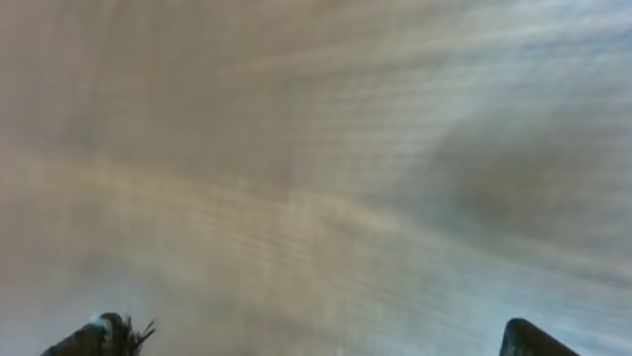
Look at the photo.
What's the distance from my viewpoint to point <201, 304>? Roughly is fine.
0.32 m, roughly.
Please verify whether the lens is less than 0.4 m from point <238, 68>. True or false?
True
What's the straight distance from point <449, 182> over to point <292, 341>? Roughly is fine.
My estimate is 0.13 m.
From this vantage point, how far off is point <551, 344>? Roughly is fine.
It's about 0.08 m away.
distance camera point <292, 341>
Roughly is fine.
0.29 m or so.
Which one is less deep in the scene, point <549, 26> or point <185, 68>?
point <549, 26>
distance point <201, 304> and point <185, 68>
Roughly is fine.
Around 0.15 m, point to point.
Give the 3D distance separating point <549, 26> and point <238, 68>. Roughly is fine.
Looks like 0.16 m.
